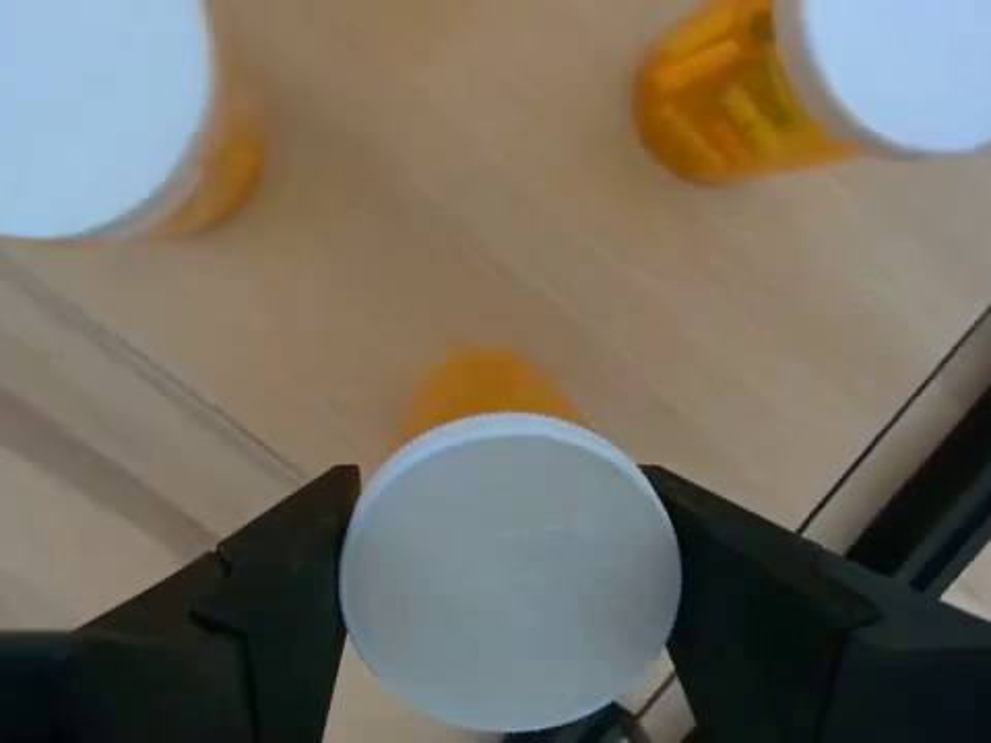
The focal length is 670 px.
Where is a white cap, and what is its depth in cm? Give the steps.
Position in the image: (513, 556)
Edge pixels: (341, 572), (680, 572)
Size in pixels = 680 - 341 = 339 px
Real size ≈ 4.4 cm
Depth = focal length * real size / size in pixels = 670 * 4.4 / 339 = 8.7 cm
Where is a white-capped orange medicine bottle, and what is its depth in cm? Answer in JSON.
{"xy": [787, 83], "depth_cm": 9.8}
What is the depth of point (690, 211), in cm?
16.2
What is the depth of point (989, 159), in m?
0.17
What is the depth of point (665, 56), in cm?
14.4
